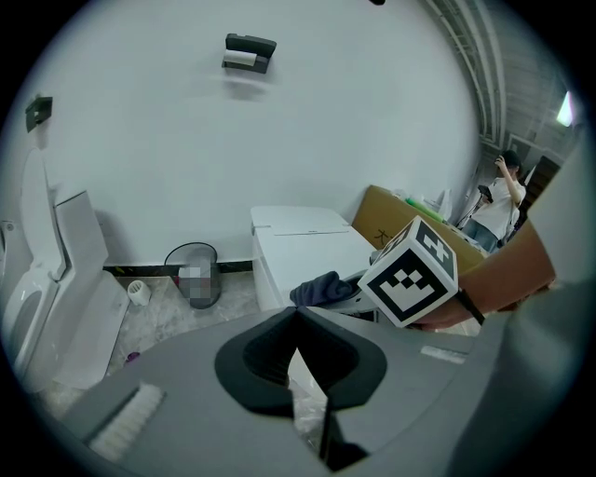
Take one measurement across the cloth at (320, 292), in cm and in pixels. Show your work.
True size ≈ 9.7 cm
Endpoints: (293, 303), (348, 281)
Apparent size = √((348 - 293)² + (303 - 281)²) = 59 px
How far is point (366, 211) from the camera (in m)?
0.848
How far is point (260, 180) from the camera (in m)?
0.589
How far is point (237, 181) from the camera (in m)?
0.556
